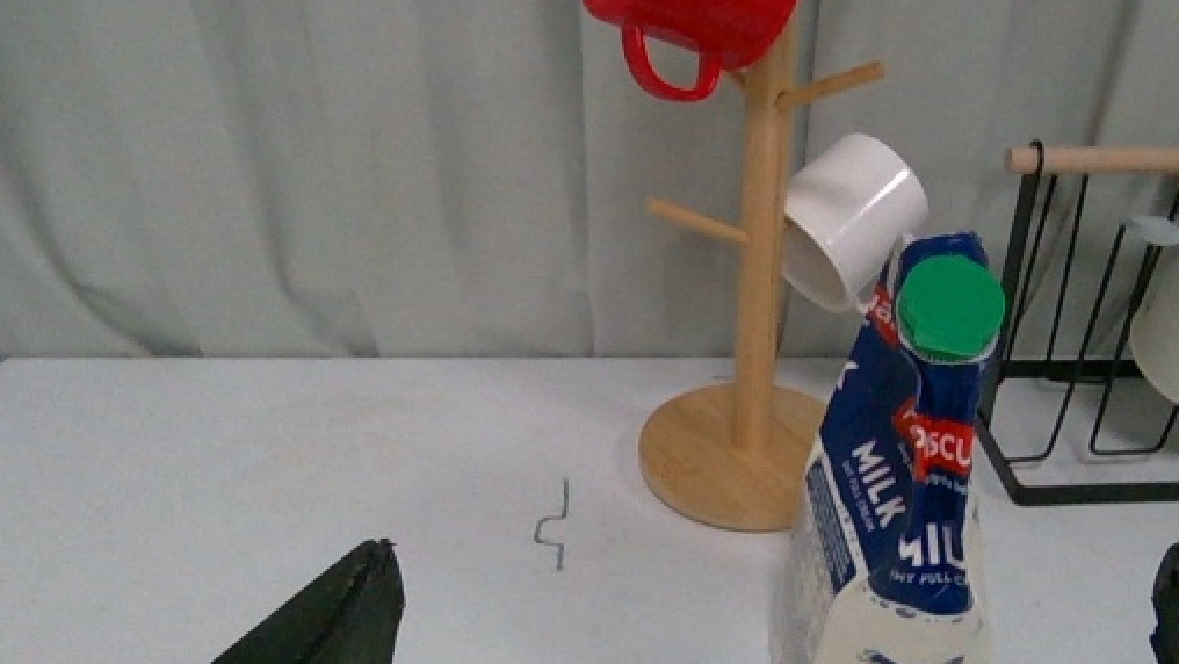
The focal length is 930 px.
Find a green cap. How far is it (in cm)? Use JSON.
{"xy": [950, 300], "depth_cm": 26.6}
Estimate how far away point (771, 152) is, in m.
0.428
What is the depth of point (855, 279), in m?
0.466
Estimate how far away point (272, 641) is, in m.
0.080
